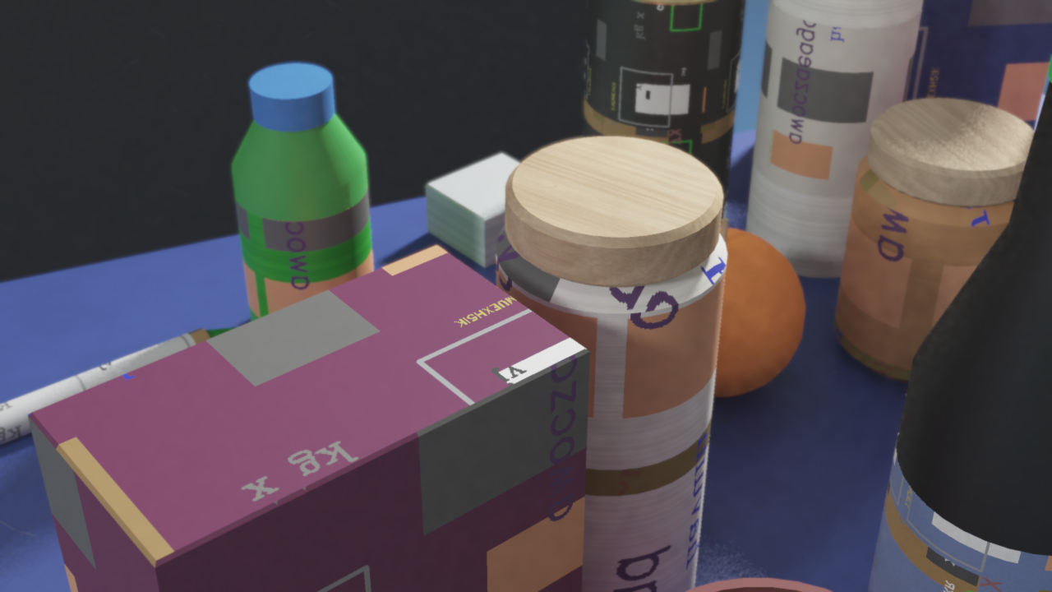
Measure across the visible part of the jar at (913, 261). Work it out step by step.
Physical span ≈ 10.8 cm
Endpoints: (881, 375), (960, 100)
Span in the image = √((960 − 881)² + (375 − 100)²) = 286 px
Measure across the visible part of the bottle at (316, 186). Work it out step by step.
Physical span ≈ 4.9 cm
Endpoints: (235, 196), (366, 180)
Span in the image = √((366 − 235)² + (196 − 180)²) = 132 px
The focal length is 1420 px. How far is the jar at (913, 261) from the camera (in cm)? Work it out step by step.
Depth = focal length × physical span ÷ span in the image = 1420 × 10.8 ÷ 286 = 53.6 cm
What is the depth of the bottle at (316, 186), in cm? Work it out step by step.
Depth = focal length × physical span ÷ span in the image = 1420 × 4.9 ÷ 132 = 52.7 cm
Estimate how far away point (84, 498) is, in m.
0.287
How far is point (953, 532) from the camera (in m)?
0.318
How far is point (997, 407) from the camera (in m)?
0.300
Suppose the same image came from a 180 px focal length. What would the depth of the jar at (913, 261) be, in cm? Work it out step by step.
Depth = focal length × physical span ÷ span in the image = 180 × 10.8 ÷ 286 = 6.8 cm
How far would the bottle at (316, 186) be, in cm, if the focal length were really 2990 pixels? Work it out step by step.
Depth = focal length × physical span ÷ span in the image = 2990 × 4.9 ÷ 132 = 111.0 cm
